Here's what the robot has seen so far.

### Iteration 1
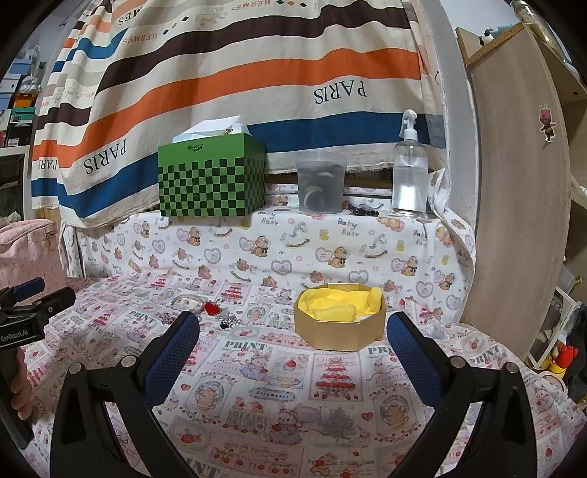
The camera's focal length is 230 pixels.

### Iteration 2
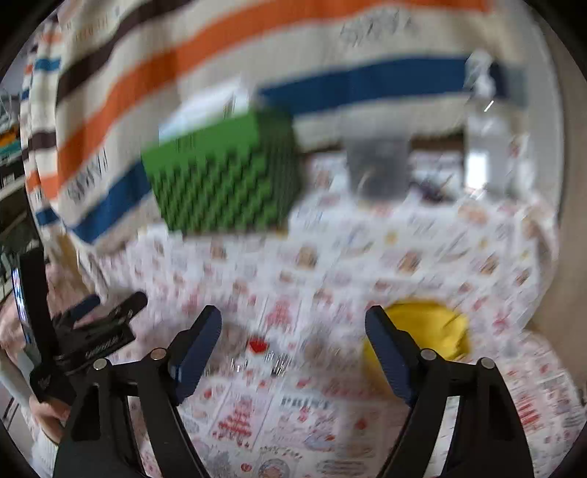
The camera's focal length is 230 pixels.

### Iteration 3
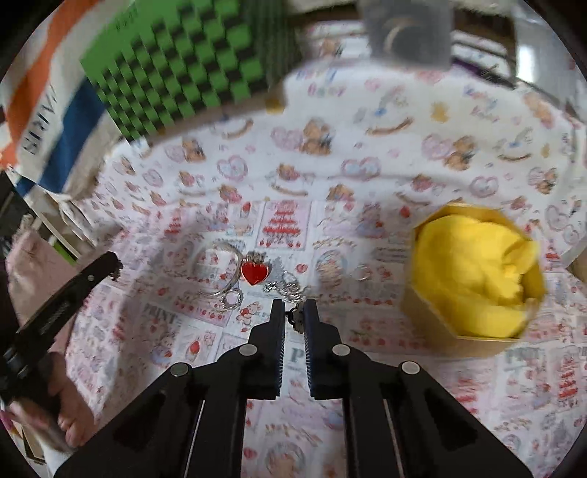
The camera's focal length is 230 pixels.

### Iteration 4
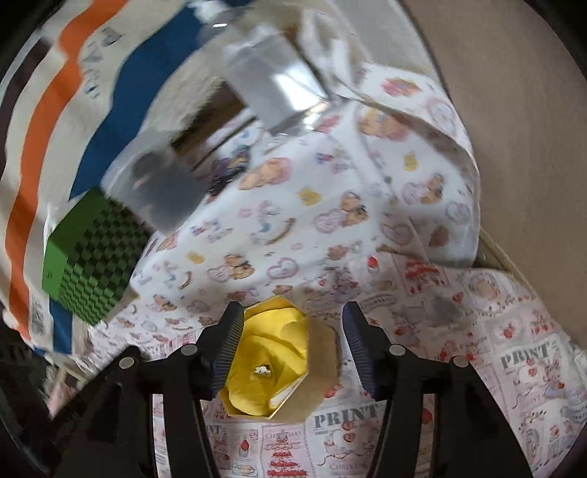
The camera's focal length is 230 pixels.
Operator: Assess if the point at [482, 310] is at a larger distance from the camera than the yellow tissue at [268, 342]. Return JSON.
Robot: {"estimate": false}
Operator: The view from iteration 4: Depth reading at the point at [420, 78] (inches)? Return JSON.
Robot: {"estimate_in": 5.2}
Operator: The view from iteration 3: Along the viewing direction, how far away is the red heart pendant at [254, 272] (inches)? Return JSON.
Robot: {"estimate_in": 8.3}
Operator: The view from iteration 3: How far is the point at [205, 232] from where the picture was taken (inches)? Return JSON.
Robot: {"estimate_in": 10.4}
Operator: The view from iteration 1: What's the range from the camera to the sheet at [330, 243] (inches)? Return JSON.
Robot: {"estimate_in": 14.5}
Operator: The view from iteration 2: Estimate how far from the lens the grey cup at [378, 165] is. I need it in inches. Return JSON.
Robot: {"estimate_in": 9.2}
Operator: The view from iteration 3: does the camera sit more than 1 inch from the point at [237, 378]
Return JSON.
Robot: {"estimate": true}
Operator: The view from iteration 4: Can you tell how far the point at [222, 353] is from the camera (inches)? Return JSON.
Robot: {"estimate_in": 3.1}
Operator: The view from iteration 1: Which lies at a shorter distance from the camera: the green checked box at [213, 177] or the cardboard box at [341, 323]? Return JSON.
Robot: {"estimate": "cardboard box"}
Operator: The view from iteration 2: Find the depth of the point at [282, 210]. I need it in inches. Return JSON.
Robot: {"estimate_in": 10.1}
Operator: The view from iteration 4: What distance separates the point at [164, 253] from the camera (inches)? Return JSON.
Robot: {"estimate_in": 8.5}
